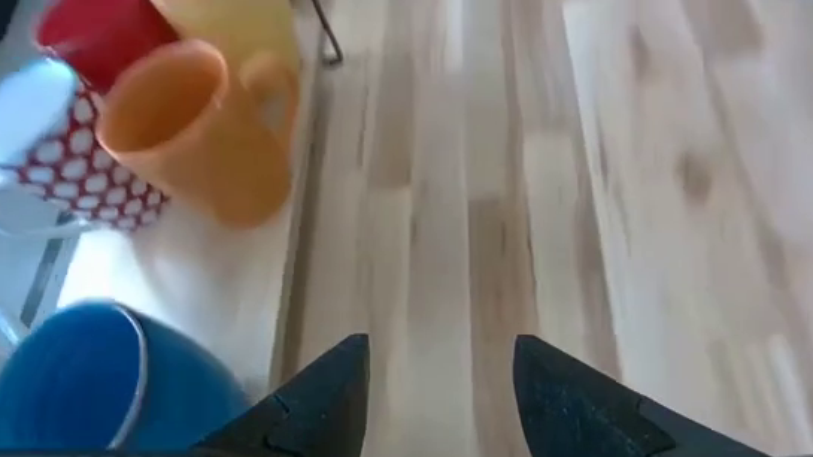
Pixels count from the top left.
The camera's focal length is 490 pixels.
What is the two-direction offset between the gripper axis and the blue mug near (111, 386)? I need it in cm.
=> 16.6 centimetres left, then 8.8 centimetres down
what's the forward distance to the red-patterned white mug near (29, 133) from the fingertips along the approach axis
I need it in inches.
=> 7.9 inches
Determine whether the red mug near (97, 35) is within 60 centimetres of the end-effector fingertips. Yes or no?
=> yes
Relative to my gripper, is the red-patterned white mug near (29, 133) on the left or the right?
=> left
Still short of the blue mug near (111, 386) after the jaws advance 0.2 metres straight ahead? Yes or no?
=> no
